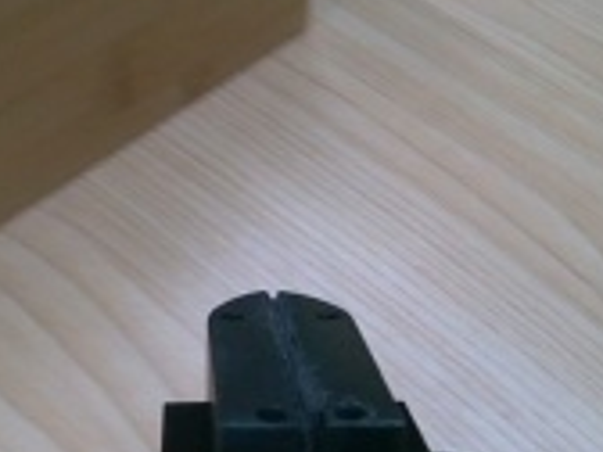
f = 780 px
Say the depth of point x=152, y=91.
(A) 53.3 cm
(B) 34.2 cm
(C) 14.0 cm
(D) 21.9 cm
(D) 21.9 cm
Tell me how far it is between point x=152, y=91 and point x=367, y=421.
(A) 16.0 cm
(B) 10.1 cm
(C) 25.3 cm
(D) 6.4 cm
(A) 16.0 cm
Point x=367, y=421 or point x=367, y=263: which one is nearer the camera?
(A) point x=367, y=263
(B) point x=367, y=421
(B) point x=367, y=421
For this image, determine the depth of point x=174, y=127.
(A) 33.9 cm
(B) 15.5 cm
(C) 10.5 cm
(D) 22.9 cm
(D) 22.9 cm
What's farther from the viewpoint: point x=446, y=138 or point x=105, y=428?
(A) point x=105, y=428
(B) point x=446, y=138
(B) point x=446, y=138
